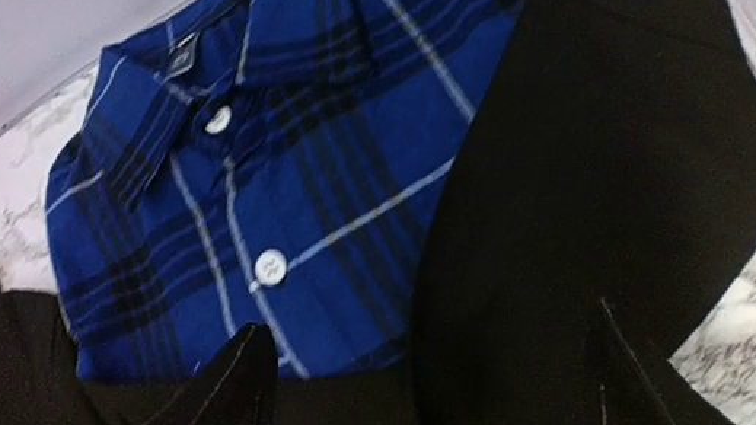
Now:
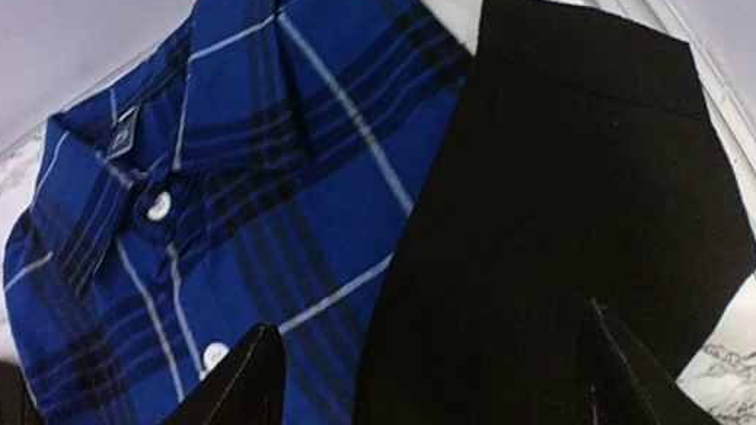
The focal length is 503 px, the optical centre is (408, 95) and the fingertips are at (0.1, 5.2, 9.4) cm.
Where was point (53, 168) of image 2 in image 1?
[107, 91]
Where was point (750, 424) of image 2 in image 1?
out of view
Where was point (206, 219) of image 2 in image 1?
[266, 130]
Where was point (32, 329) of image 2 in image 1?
[72, 252]
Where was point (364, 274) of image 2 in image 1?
[426, 177]
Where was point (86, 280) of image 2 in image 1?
[136, 195]
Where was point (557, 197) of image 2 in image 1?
[608, 113]
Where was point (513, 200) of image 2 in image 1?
[568, 113]
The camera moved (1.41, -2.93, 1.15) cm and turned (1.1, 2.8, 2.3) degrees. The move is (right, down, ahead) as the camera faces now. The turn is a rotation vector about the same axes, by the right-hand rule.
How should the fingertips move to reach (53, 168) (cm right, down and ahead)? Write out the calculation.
In image 1: (107, 91)
Lens distortion: too large to triangulate
Estimated depth ≈ 21.8 cm
Right of the camera ≈ -18.8 cm
Down from the camera ≈ 3.9 cm
From the fingertips = (right, down, depth) − fingertips = (-18.8, 3.9, 21.8) − (0.1, 5.2, 9.4) = (-18.9, -1.3, 12.4) cm
Between the fingers? no
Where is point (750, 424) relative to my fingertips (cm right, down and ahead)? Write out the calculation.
In image 1: out of view, so can't triangulate
Estimated depth ≈ 14.0 cm
Right of the camera ≈ 13.9 cm
Down from the camera ≈ 13.4 cm
From the fingertips = (right, down, depth) − fingertips = (13.9, 13.4, 14.0) − (0.1, 5.2, 9.4) = (13.8, 8.2, 4.6) cm
Between the fingers? no
